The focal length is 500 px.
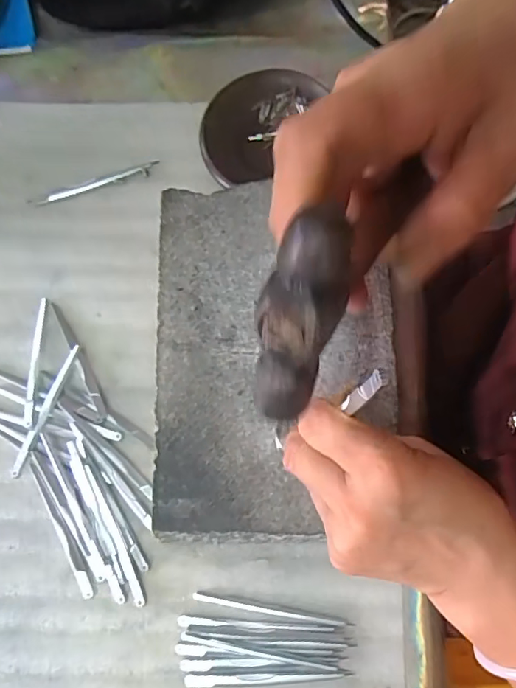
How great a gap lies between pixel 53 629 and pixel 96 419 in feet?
0.478

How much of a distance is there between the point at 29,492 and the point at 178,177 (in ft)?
0.887

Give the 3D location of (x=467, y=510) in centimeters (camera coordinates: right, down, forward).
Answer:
(9.1, 7.4, 20.4)

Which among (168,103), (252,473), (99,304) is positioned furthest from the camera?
(168,103)

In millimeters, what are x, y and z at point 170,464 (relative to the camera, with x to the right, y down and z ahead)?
(-53, 76, 294)

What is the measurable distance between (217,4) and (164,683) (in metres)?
0.548

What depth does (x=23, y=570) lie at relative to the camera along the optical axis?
1.057 feet

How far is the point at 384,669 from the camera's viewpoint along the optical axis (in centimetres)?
29.0

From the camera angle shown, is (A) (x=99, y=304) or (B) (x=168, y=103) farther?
(B) (x=168, y=103)

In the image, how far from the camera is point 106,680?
0.294 m

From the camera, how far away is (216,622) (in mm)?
305

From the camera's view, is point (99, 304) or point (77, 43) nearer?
point (99, 304)

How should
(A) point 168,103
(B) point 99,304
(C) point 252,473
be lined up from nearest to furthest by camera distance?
(C) point 252,473, (B) point 99,304, (A) point 168,103

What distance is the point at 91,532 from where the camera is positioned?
12.83 inches

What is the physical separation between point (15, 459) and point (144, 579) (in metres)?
0.128

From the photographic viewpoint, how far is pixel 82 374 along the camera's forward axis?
372mm

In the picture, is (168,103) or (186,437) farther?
(168,103)

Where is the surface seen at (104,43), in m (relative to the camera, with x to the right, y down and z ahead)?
(-0.133, -0.246, 0.502)

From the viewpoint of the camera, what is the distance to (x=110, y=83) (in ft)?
1.546

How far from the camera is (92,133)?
453 millimetres

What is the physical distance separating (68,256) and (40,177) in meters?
0.077

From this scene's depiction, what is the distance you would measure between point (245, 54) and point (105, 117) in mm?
134

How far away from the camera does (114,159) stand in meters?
0.443
